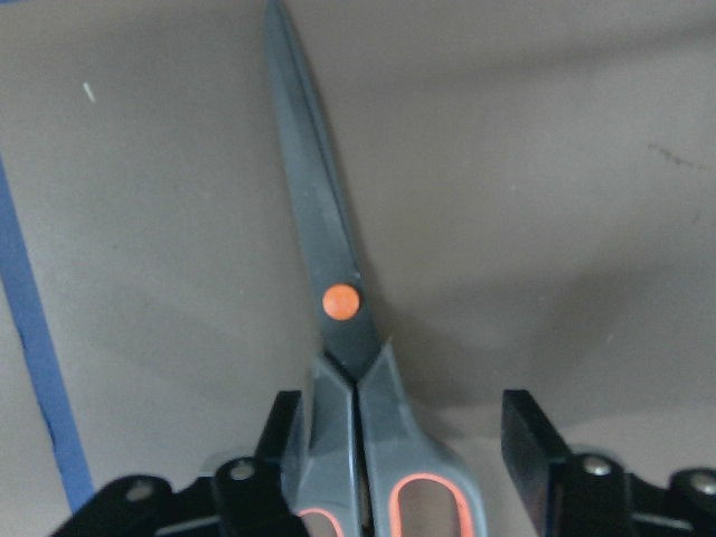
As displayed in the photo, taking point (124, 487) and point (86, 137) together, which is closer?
point (124, 487)

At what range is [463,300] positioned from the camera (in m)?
0.158

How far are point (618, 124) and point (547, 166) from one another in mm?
23

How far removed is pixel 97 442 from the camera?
17.0 centimetres

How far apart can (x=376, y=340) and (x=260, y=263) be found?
0.043m

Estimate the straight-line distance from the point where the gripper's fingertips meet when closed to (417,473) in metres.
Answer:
0.010

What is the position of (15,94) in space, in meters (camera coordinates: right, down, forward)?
(-0.102, -0.051, 0.151)

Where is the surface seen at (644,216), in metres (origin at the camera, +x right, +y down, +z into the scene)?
(0.083, -0.015, 0.152)

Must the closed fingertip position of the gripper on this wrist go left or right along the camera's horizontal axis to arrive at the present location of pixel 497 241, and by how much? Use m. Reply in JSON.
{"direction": "right", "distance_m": 0.028}

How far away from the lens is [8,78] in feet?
0.493

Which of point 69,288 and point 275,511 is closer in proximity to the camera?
point 275,511

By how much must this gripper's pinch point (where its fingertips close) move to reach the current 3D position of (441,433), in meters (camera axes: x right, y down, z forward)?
(0.013, -0.005, 0.007)

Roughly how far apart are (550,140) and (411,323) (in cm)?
6.8

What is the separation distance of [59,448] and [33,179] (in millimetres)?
87

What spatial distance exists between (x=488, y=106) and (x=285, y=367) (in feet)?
0.326

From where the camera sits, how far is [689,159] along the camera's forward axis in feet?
0.488

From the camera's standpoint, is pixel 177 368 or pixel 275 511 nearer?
pixel 275 511

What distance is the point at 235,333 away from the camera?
0.162m

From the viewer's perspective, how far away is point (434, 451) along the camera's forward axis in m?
0.153

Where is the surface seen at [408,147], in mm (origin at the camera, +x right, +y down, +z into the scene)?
(13, -35, 150)

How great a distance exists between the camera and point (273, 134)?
0.151m

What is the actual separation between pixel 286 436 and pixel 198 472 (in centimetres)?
6.0

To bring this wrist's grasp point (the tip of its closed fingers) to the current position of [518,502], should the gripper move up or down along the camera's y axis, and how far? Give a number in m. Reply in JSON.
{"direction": "down", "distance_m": 0.020}

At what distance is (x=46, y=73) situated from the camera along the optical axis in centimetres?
15.0

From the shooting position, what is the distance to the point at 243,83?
14.8 cm
